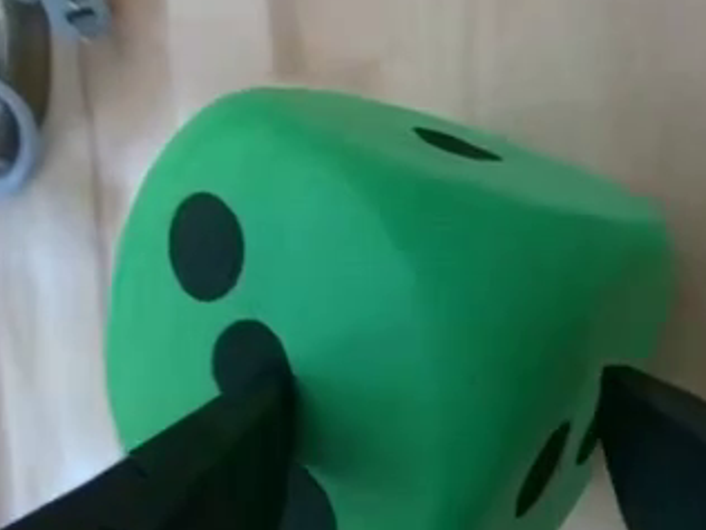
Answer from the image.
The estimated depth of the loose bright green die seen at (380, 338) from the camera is 8.4 centimeters.
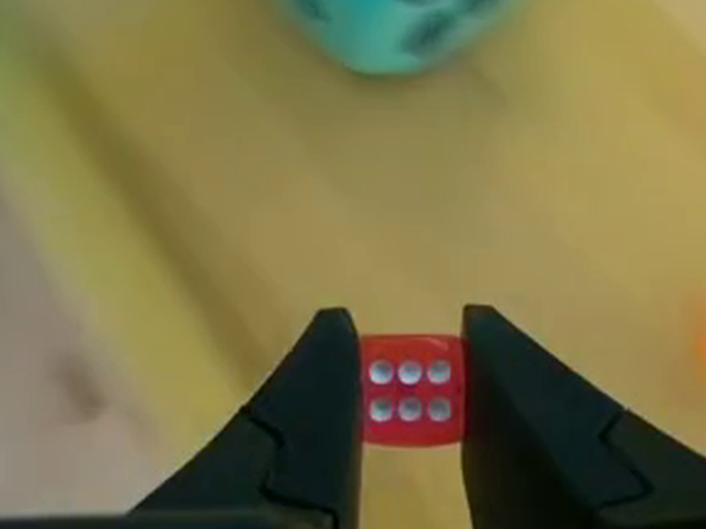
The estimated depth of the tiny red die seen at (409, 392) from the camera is 10.4 centimeters.
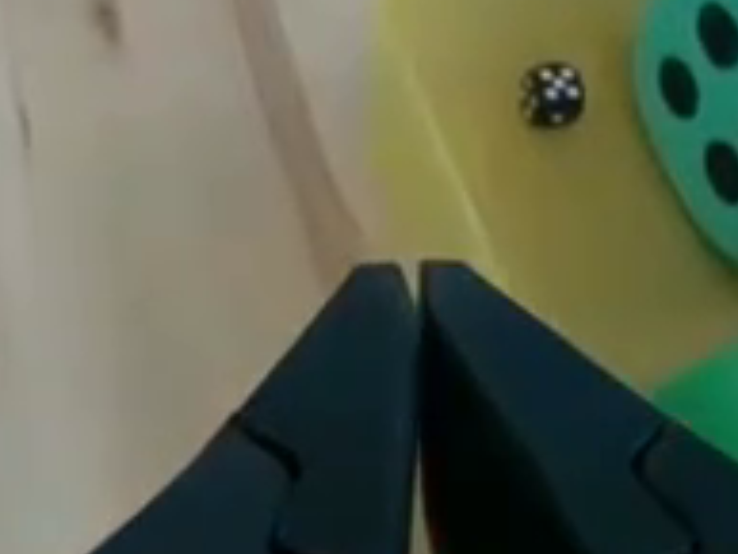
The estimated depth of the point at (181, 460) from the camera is 30.2 centimeters.
